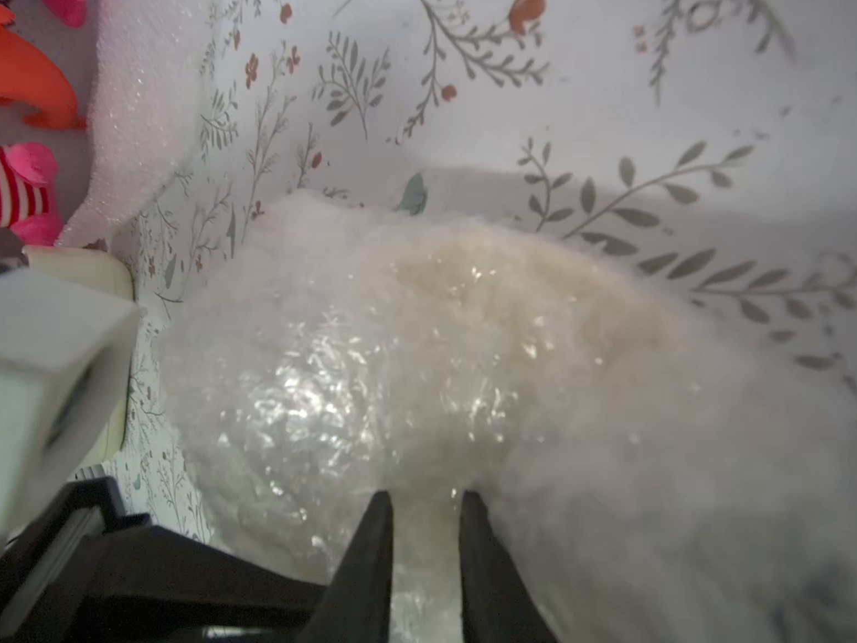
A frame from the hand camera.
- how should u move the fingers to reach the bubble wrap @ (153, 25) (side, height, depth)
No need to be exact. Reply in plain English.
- The gripper-frame move from the fingertips to the bubble wrap @ (153, 25) is 226 mm to the left, 144 mm up and 300 mm forward.
